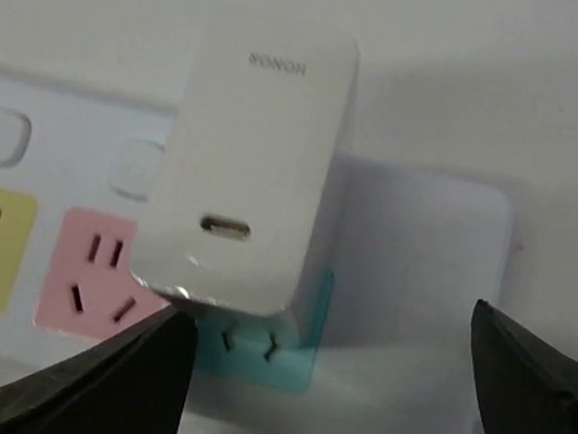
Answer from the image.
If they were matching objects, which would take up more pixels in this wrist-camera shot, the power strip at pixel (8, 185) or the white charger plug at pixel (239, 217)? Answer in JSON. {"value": "the white charger plug"}
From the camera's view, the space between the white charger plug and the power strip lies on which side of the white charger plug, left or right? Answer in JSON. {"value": "left"}
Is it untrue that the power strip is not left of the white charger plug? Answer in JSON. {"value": "yes"}
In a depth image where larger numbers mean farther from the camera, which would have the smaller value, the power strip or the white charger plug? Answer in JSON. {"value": "the white charger plug"}
